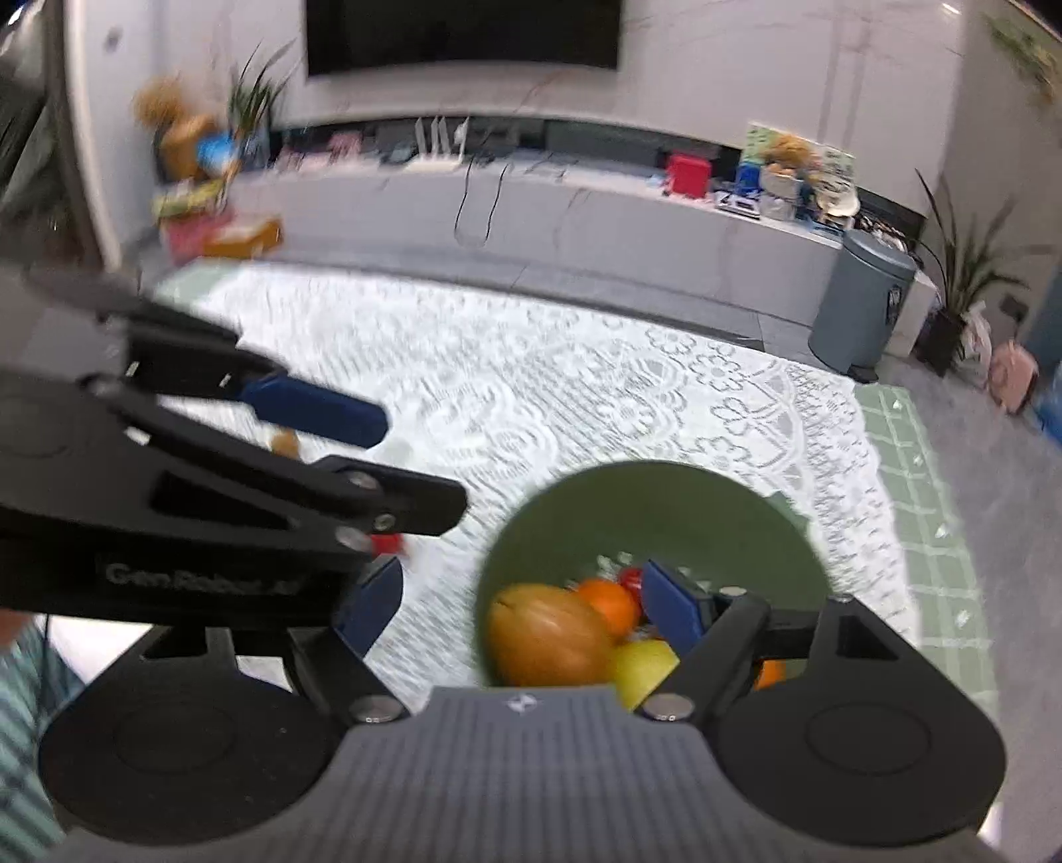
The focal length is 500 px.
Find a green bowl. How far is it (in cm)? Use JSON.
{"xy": [687, 516], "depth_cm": 30.3}
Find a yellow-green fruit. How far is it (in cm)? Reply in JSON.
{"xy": [639, 666], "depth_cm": 22.5}
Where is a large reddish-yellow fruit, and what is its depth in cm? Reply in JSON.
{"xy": [543, 636], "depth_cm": 21.0}
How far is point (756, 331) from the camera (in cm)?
142.8
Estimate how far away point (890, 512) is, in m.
0.371
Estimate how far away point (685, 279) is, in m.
1.508
